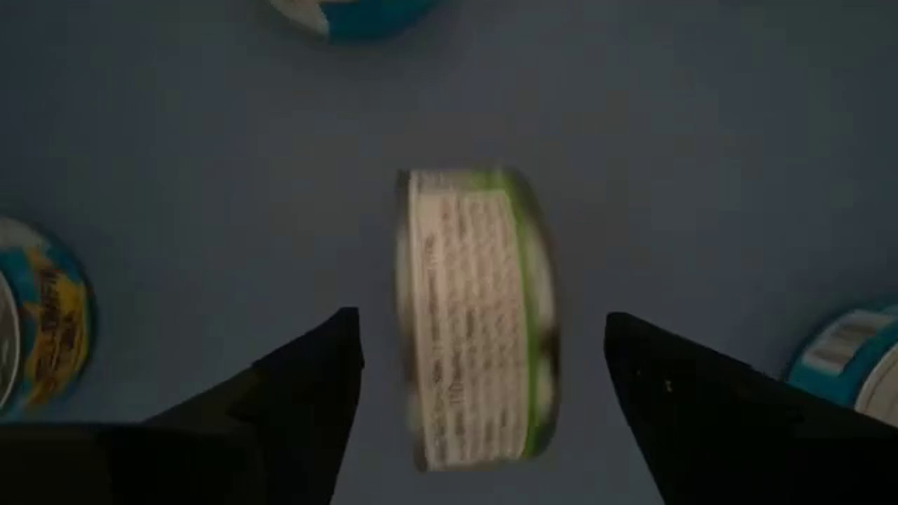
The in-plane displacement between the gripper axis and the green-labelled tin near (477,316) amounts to 0.5 cm to the left and 1.2 cm up.
